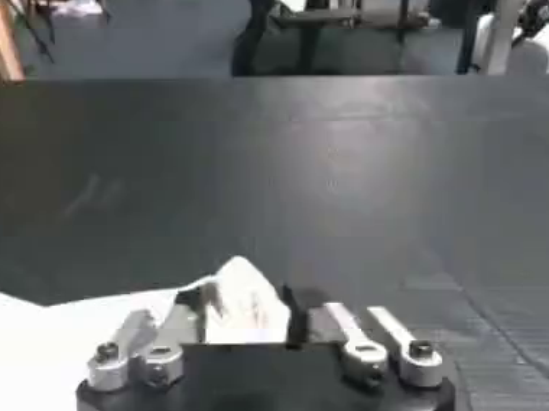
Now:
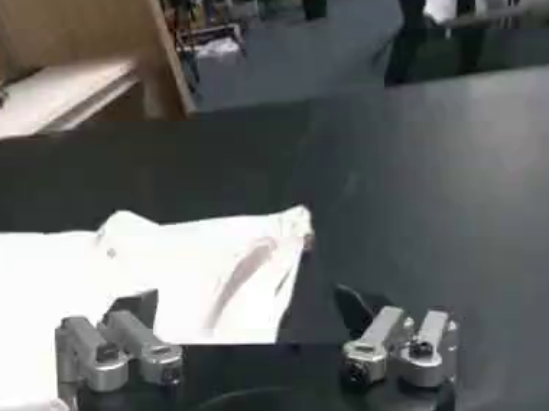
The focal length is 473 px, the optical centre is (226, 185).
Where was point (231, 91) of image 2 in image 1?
[88, 56]
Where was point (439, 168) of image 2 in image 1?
[189, 179]
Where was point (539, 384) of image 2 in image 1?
out of view
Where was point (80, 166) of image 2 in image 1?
out of view
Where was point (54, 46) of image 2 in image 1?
out of view
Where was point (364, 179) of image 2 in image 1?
[104, 187]
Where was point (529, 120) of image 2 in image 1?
[299, 131]
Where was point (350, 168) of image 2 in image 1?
[96, 170]
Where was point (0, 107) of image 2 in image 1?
out of view
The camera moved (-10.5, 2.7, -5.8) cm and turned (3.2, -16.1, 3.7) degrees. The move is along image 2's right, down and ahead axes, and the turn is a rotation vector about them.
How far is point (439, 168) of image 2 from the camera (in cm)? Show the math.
Match in image 1: (189, 179)
Lens distortion: small
Without the rotation = (189, 179) rotated by (-3.2, 16.1, -3.7) degrees = (324, 204)
Shift in x = 324 - 439 = -115 px
Pixels from centre = 324 - 226 = 98 px
Depth = (focal length * move right - pixels from centre * move ahead) / shift = (473 * (-10.5) - 98 * (-5.8)) / (-115) = (-4966.5 - (-568.4)) / (-115) = -4398.1 / (-115) = 38.2 cm
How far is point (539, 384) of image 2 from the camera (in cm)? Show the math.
Match in image 1: out of view, so can't triangulate
Depth by eye ≈ 20.2 cm
